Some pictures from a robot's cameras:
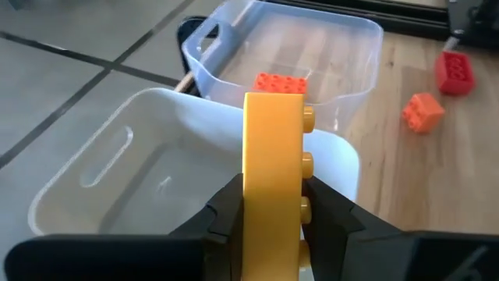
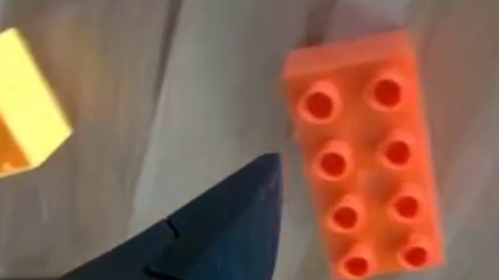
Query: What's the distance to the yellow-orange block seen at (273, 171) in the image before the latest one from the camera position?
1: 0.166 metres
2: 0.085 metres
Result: 2
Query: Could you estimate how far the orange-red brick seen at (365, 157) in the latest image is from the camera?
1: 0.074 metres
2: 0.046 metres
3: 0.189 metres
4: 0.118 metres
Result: 4
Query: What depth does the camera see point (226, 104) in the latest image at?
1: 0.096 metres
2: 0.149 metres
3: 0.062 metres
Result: 2
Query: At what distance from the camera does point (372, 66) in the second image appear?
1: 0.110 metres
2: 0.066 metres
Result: 1
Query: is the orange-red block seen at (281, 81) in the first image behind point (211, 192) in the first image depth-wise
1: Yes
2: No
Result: 1
